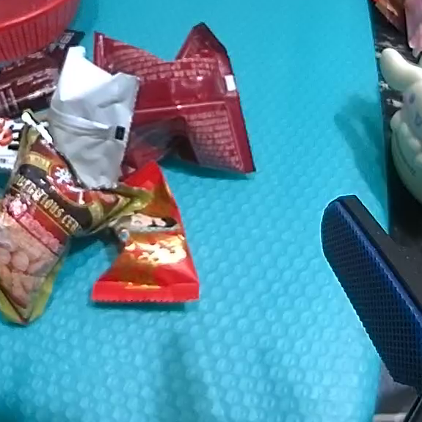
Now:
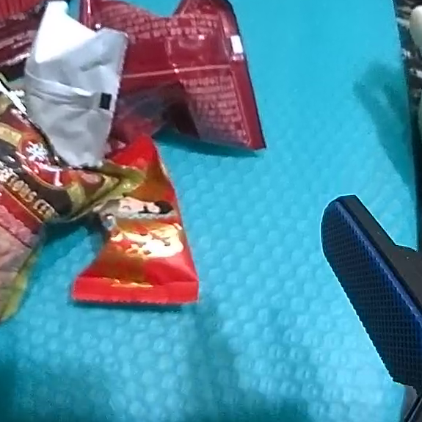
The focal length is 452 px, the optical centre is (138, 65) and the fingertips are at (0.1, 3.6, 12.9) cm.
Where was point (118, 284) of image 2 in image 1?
[131, 286]
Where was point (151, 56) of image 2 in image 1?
[157, 94]
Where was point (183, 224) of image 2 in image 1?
[186, 236]
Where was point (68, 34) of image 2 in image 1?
[88, 76]
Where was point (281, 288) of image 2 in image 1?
[269, 289]
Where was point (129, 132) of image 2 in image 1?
[138, 159]
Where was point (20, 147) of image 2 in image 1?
[49, 171]
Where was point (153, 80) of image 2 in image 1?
[159, 115]
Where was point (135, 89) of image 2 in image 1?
[144, 123]
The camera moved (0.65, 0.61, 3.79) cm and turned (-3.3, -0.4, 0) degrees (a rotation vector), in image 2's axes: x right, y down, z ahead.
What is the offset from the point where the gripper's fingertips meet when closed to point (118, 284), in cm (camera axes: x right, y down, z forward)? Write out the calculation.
Same point in image 1: (131, 286)
Lens distortion: too large to triangulate
Depth ≈ 17.3 cm
Right of the camera ≈ -0.8 cm
Down from the camera ≈ 9.2 cm
From the fingertips = (right, down, depth) - fingertips = (-0.8, 9.2, 17.3) - (0.1, 3.6, 12.9) = (-0.9, 5.6, 4.4) cm
Between the fingers? no
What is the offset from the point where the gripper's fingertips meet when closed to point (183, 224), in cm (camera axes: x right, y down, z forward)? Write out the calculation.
Same point in image 1: (186, 236)
Lens distortion: too large to triangulate
Depth ≈ 18.8 cm
Right of the camera ≈ 2.0 cm
Down from the camera ≈ 7.0 cm
From the fingertips = (right, down, depth) - fingertips = (2.0, 7.0, 18.8) - (0.1, 3.6, 12.9) = (1.9, 3.4, 5.9) cm
Between the fingers? no
